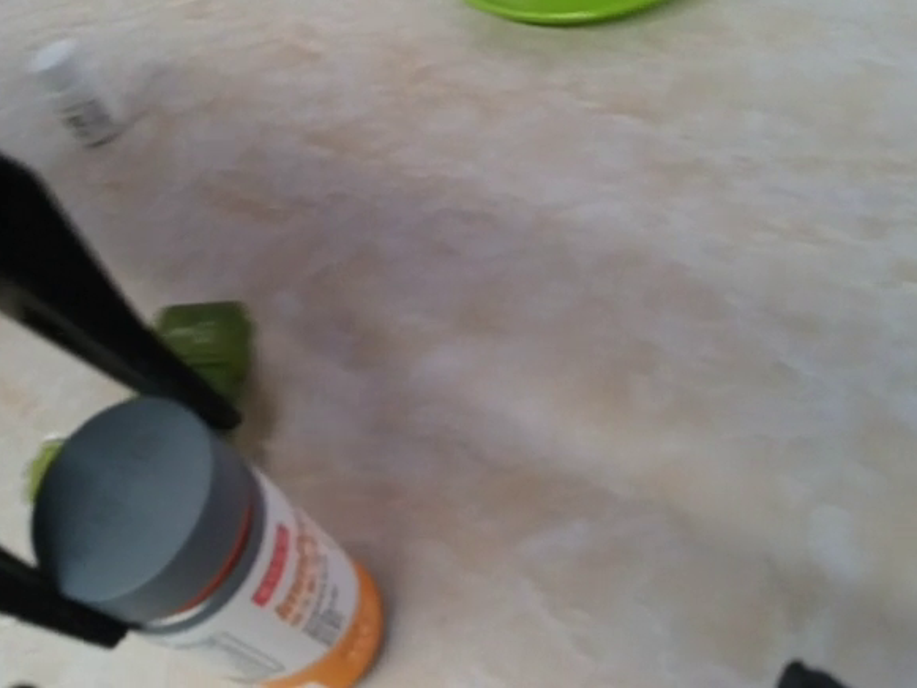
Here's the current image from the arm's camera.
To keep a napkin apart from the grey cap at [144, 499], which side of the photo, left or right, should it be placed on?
right
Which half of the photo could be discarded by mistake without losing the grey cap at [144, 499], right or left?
right
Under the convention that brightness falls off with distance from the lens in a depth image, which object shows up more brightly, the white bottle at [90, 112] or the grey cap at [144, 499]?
the grey cap
